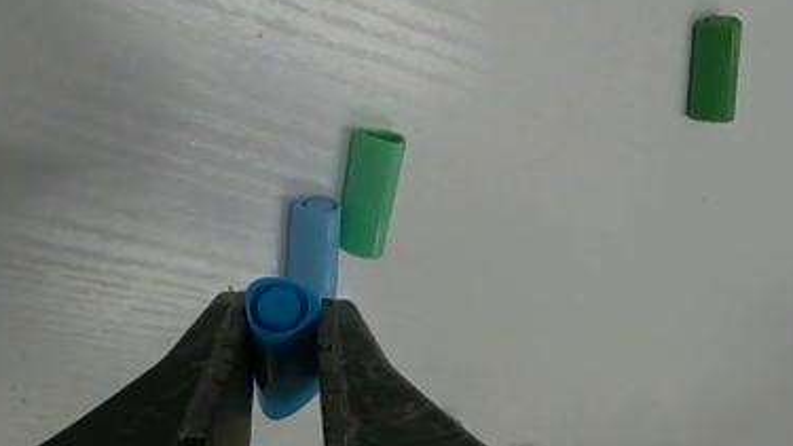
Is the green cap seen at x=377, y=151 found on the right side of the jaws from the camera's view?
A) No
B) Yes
B
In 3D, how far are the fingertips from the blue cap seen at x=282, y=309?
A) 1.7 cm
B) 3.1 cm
A
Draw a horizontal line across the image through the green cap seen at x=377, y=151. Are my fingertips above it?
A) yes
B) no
B
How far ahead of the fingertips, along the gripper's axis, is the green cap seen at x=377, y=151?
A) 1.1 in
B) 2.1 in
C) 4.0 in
B
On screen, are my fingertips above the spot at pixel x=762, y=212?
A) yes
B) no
B
